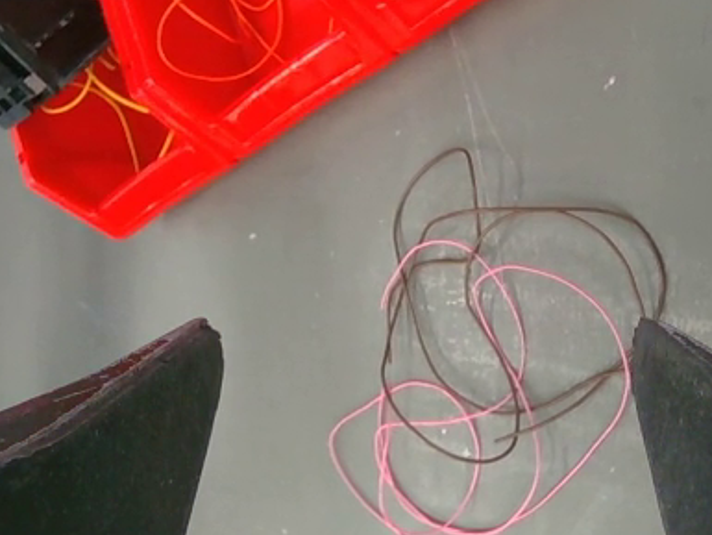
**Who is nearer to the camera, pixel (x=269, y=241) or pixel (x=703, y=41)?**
pixel (x=703, y=41)

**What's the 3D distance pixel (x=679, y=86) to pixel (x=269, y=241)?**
254 mm

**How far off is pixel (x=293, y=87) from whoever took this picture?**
379 mm

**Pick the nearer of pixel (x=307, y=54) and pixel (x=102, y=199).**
pixel (x=307, y=54)

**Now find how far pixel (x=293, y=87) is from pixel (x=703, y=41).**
201 mm

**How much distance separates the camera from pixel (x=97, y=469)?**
98 mm

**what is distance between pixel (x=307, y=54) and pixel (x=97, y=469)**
294 mm

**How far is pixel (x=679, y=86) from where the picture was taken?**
299 mm

